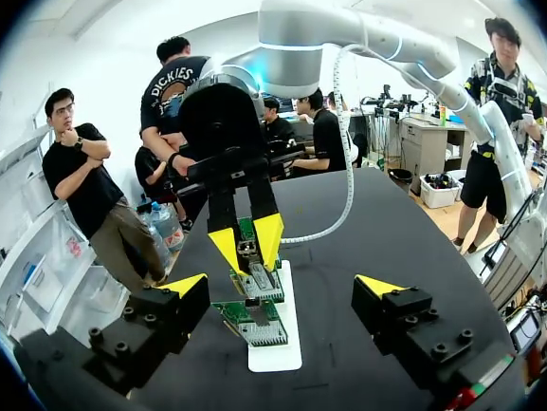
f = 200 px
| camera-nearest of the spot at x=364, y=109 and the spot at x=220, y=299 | The spot at x=220, y=299 |
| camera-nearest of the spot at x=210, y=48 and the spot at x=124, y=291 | The spot at x=124, y=291 |
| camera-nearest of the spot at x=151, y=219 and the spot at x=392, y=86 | The spot at x=151, y=219 |
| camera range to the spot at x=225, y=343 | 0.3 m |
